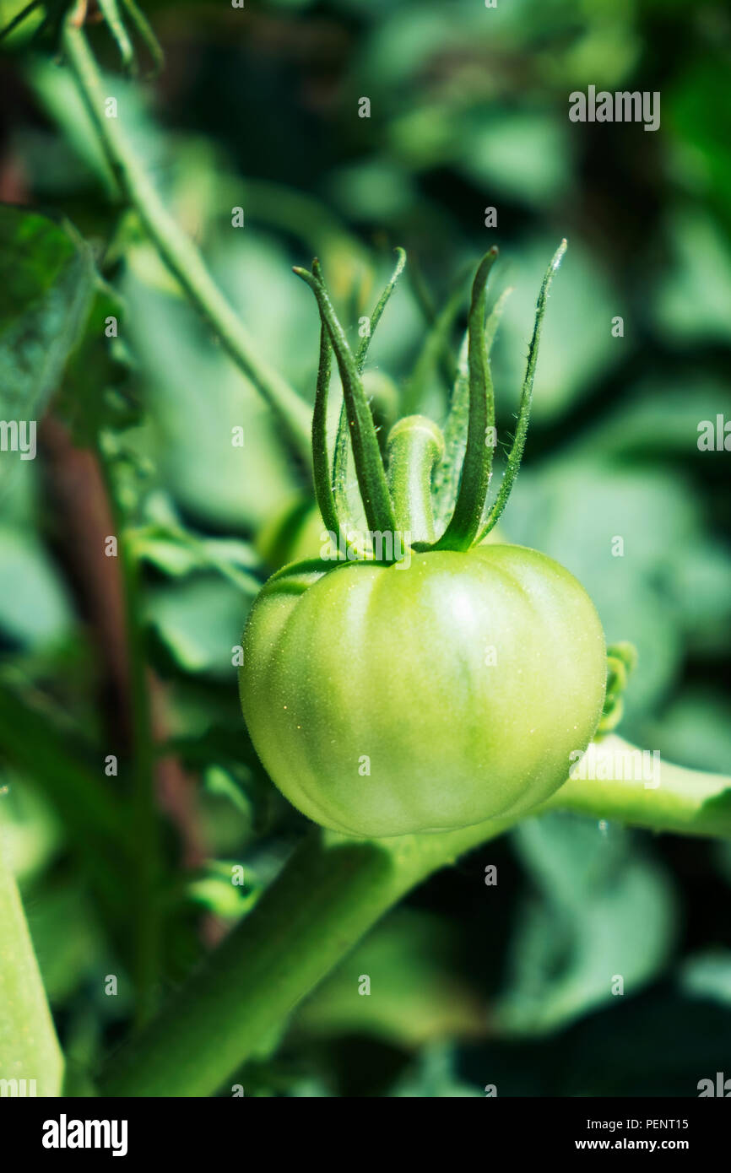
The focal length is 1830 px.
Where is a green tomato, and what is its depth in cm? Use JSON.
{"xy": [423, 685], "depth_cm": 23.6}
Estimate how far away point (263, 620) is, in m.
0.243
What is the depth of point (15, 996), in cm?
27.1
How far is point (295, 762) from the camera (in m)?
0.240
